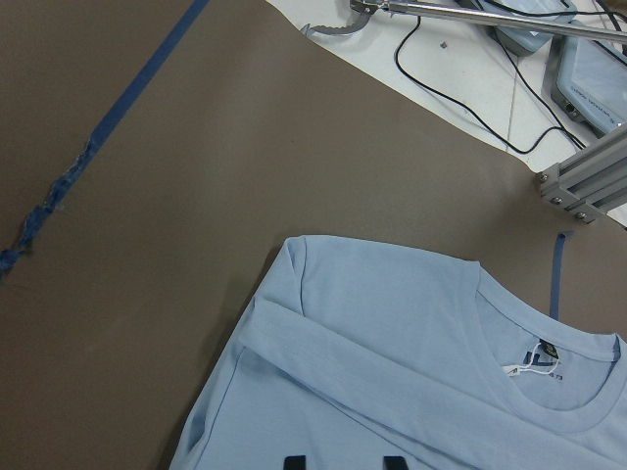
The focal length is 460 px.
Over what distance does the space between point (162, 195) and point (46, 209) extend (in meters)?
0.069

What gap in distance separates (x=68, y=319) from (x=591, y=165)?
43.2 centimetres

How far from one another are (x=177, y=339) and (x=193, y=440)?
0.192ft

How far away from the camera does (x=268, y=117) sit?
369 millimetres

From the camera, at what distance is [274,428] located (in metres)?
0.280

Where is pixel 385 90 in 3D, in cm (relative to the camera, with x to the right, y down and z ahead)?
(6.8, -14.0, 43.4)

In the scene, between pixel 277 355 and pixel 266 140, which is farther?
pixel 266 140

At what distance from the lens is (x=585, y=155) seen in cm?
42.2

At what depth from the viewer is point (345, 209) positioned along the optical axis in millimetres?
364

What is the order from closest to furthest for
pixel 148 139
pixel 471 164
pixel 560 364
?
pixel 148 139 < pixel 560 364 < pixel 471 164

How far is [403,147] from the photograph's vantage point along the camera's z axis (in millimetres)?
415

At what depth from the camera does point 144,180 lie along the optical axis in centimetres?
30.9

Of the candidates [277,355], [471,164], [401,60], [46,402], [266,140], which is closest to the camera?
[46,402]

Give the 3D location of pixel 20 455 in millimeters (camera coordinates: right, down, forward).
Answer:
(-148, 110, 227)

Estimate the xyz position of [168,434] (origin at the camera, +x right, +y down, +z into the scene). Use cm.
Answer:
(-8.2, 11.1, 25.7)

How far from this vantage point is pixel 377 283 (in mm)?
349

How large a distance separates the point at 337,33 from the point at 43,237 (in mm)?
448

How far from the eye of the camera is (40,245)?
0.269 m

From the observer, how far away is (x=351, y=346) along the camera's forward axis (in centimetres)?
32.0

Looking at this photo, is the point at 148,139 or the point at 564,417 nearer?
the point at 148,139

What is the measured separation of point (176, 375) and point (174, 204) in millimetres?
113
